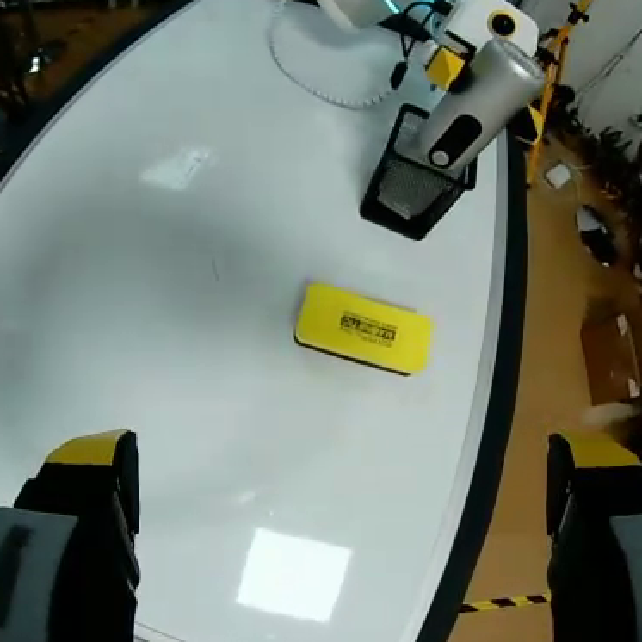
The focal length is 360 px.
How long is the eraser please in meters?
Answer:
0.110
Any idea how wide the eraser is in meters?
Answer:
0.053
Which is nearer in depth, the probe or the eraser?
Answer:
probe
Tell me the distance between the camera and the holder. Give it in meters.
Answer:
0.307
